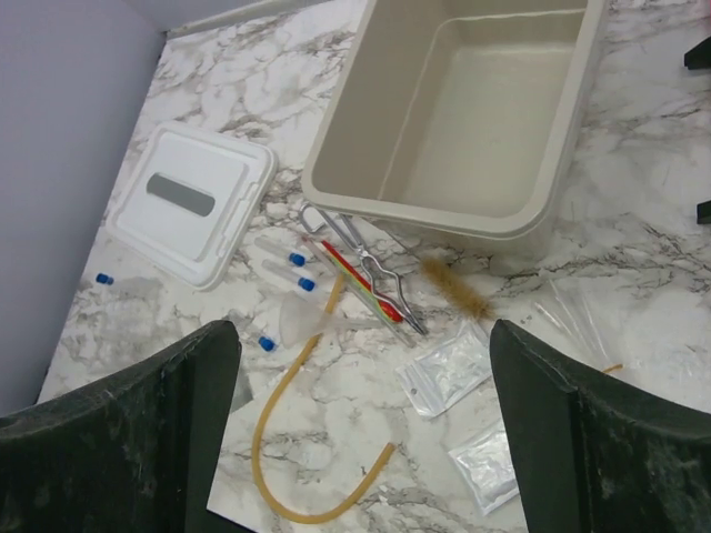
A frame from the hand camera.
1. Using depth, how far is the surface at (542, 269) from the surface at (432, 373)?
14.4 centimeters
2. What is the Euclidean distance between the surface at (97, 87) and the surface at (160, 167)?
23.6 centimeters
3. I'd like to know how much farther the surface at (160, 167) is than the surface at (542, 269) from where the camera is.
33.1 centimeters
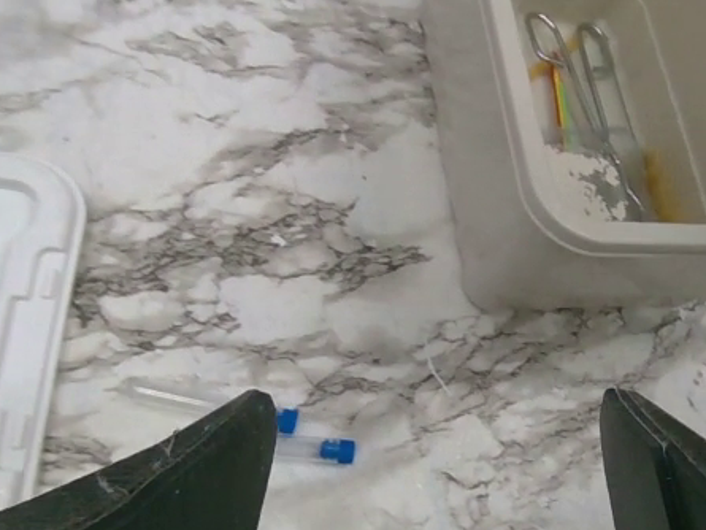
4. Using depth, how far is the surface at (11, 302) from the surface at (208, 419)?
26.5 centimeters
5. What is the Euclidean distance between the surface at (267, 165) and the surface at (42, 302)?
14.5 centimeters
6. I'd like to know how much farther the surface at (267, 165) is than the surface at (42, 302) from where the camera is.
7.3 centimeters
